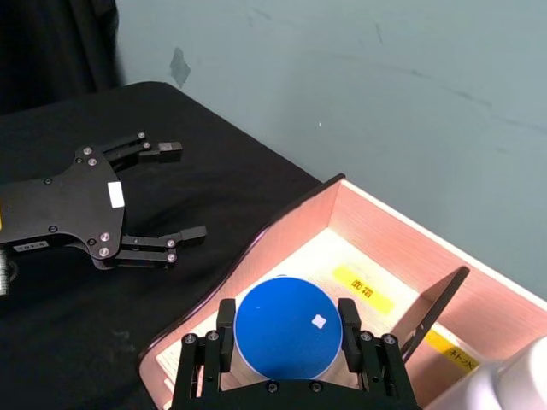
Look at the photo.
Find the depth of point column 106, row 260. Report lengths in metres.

Depth: 0.216 m.

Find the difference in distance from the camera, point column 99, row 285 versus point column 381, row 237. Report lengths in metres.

About 0.074 m.

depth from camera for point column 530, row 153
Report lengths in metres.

It's 0.291 m away.

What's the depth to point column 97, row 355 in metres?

It's 0.282 m away.

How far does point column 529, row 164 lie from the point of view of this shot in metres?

Looks like 0.295 m.

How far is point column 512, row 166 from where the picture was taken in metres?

It's about 0.306 m away.

